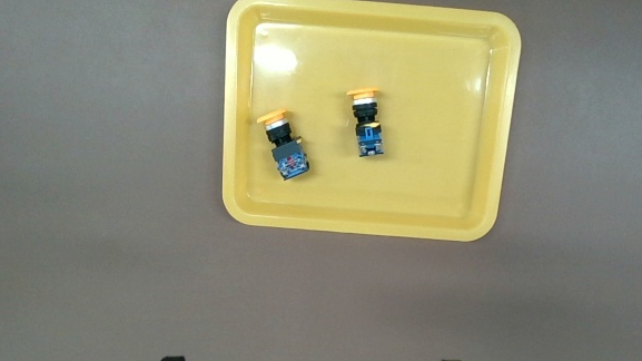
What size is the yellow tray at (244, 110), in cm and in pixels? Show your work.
True size ~ 33.4 cm
Edge pixels: (225, 106), (508, 129)
Apparent size = sqrt((508 - 225)**2 + (129 - 106)**2) = 284 px
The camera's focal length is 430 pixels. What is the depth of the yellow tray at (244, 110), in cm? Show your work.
Distance from the camera = focal length * true size / apparent size = 430 * 33.4 / 284 = 50.6 cm
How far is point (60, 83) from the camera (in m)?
0.52
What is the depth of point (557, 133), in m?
0.53
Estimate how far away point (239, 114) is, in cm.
51.0
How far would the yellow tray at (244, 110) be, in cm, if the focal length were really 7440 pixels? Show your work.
Distance from the camera = focal length * true size / apparent size = 7440 * 33.4 / 284 = 875.0 cm
